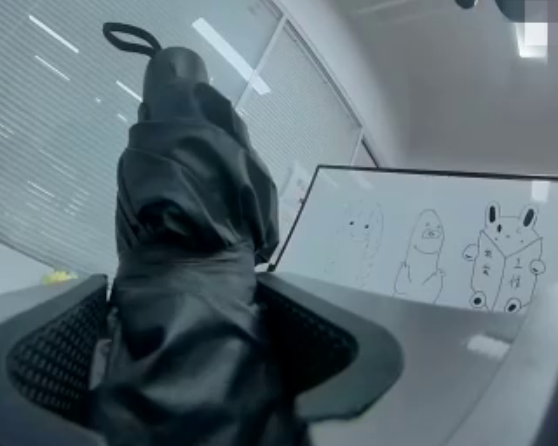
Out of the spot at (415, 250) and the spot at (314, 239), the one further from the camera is the spot at (314, 239).
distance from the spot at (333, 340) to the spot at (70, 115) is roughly 0.963 meters
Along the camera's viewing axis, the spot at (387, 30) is 1.955 meters out.
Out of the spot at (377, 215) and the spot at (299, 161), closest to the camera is the spot at (377, 215).
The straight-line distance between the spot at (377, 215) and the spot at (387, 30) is 1.811 meters.
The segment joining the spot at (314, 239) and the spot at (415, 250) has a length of 0.451 meters.
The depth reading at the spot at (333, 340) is 0.090 meters.
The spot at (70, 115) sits 0.635 meters from the camera.
